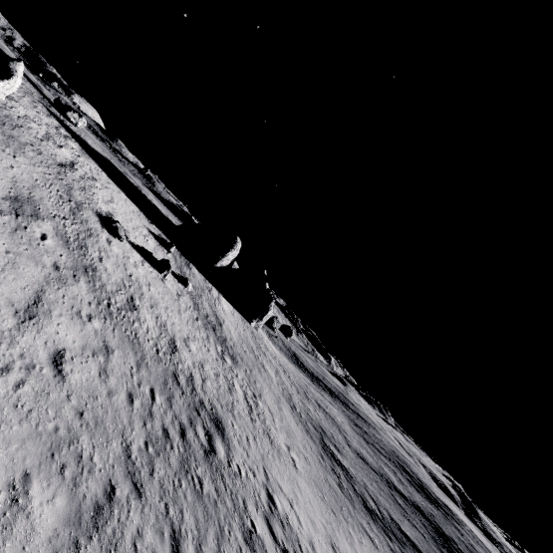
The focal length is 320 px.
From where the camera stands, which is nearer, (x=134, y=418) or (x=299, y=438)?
(x=134, y=418)

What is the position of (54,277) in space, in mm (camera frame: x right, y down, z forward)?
(-9187, 25, 12948)

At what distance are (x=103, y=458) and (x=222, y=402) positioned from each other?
11652 mm

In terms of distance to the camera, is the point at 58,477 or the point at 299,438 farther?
the point at 299,438

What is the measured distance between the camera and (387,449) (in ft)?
214

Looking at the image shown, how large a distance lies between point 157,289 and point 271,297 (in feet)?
93.1

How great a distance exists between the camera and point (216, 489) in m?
13.2

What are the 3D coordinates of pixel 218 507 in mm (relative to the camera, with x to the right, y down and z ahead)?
(-2217, 8738, 12495)

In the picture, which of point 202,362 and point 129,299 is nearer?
point 129,299

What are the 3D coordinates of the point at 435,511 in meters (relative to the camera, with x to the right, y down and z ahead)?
(23.13, 34.14, 48.83)

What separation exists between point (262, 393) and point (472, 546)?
139 ft

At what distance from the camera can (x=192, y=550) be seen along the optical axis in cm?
992

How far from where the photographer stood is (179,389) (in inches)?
653

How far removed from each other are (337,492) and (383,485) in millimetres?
17855

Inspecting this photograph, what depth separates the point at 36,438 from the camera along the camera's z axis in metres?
7.91

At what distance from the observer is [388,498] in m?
37.2

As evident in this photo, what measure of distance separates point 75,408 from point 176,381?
7.47 metres

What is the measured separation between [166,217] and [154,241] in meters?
17.0

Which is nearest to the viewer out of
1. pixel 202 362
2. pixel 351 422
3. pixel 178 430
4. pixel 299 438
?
pixel 178 430

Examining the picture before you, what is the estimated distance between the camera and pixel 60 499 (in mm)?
7483

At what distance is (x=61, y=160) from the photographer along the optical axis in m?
21.9

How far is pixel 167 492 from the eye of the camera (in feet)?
35.1

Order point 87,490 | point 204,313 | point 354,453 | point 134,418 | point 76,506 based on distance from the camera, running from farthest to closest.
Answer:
point 354,453
point 204,313
point 134,418
point 87,490
point 76,506
